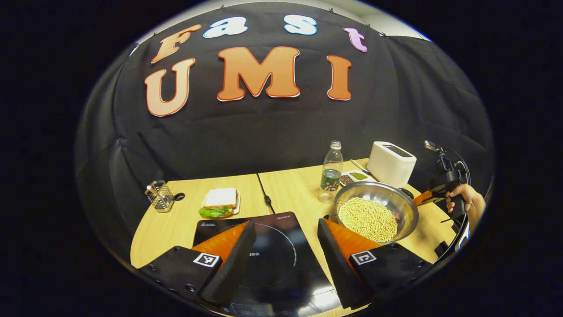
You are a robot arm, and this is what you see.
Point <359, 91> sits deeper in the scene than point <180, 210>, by 249mm.
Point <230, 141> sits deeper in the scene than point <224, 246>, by 577mm.
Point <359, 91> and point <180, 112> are 983mm apart.
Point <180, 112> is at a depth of 523mm.
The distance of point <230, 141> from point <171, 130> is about 342mm.
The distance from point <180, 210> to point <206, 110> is 506mm.
